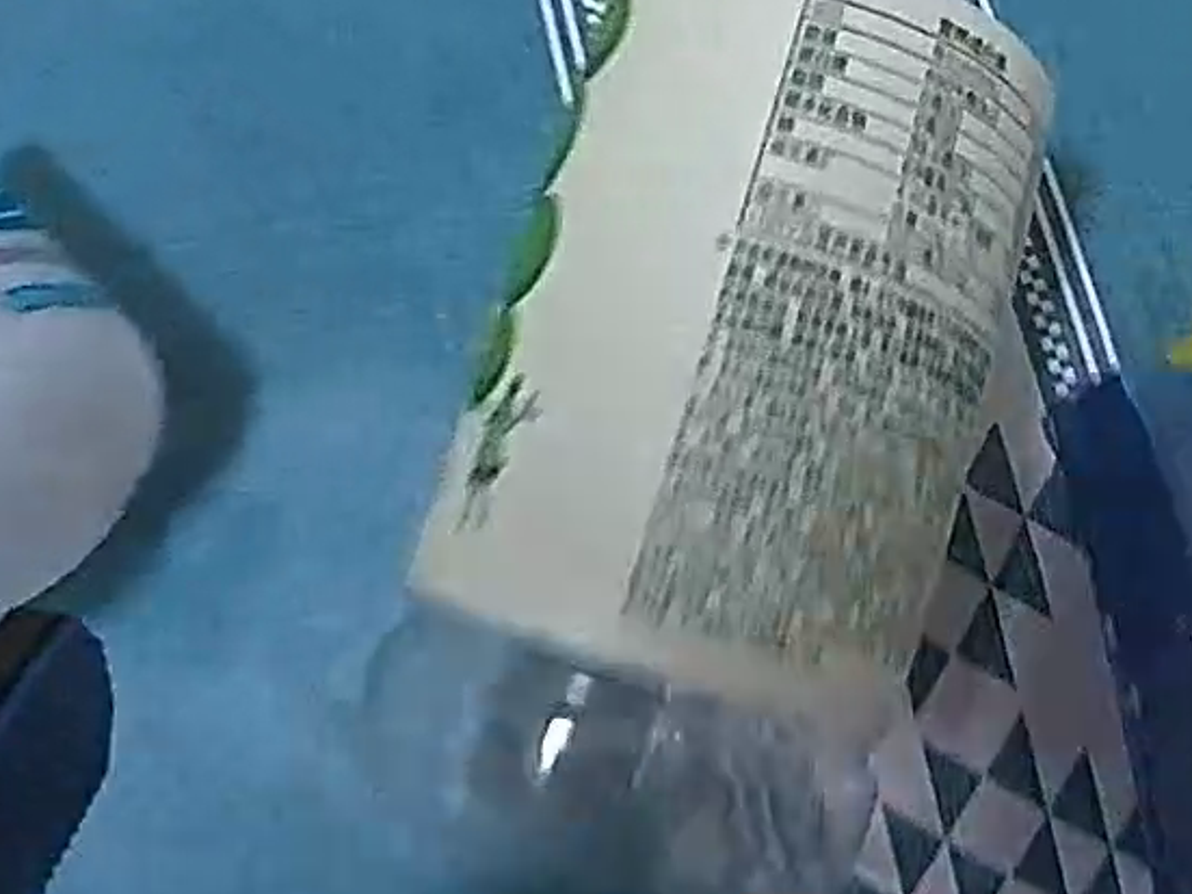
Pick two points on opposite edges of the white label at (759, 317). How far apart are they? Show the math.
Real size ≈ 5.9 cm
Opposite edges: (521, 241), (985, 390)
Apparent size = √((985 - 521)² + (390 - 241)²) = 487 px
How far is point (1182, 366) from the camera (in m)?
0.14
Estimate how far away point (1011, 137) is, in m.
0.16
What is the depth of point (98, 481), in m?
0.20
